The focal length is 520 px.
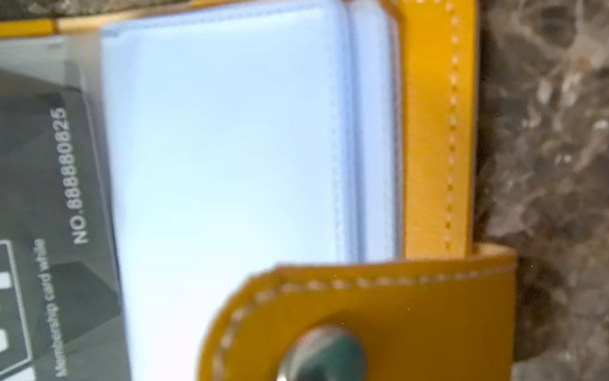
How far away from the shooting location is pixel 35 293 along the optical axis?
0.132 m

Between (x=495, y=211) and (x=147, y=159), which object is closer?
(x=495, y=211)

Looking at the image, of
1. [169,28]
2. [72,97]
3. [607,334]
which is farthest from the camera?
[72,97]

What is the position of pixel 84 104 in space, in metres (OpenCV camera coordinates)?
(-0.044, -0.016, 0.129)

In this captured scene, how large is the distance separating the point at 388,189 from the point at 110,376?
8.0 centimetres

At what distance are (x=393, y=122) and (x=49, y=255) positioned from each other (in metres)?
0.085

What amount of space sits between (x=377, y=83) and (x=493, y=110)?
20 mm

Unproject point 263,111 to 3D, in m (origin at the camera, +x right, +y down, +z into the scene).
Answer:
(-0.006, -0.013, 0.098)

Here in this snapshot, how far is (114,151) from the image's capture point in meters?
0.123

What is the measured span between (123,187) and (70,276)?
0.024 metres

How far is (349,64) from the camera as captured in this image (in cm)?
8.8

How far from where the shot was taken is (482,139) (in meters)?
0.084

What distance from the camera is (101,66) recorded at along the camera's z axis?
0.125 m

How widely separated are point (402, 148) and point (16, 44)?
9.9 centimetres

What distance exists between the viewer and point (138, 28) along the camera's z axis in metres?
0.115

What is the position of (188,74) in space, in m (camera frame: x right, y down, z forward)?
(-0.020, -0.020, 0.108)

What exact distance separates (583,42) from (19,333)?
12.9 centimetres

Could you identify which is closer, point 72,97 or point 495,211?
point 495,211

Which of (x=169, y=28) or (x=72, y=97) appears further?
(x=72, y=97)

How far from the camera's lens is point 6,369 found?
13.3 centimetres

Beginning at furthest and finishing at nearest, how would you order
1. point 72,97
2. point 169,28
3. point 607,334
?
point 72,97, point 169,28, point 607,334

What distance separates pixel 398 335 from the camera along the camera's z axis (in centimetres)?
6.4

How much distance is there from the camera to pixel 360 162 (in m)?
0.089
